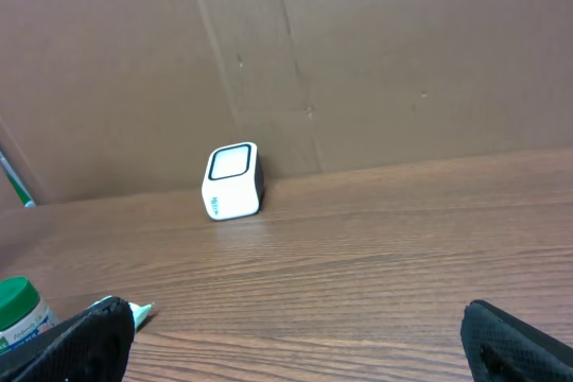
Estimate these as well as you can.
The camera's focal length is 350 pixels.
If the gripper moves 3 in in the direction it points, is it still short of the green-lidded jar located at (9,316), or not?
Yes
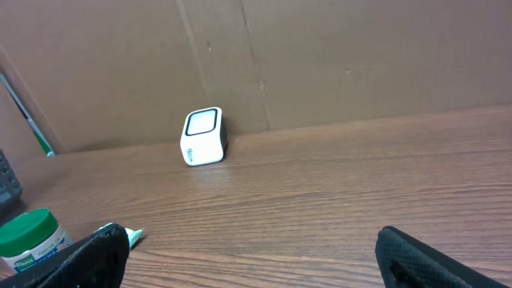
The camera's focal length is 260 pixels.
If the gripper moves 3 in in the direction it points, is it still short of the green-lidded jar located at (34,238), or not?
Yes
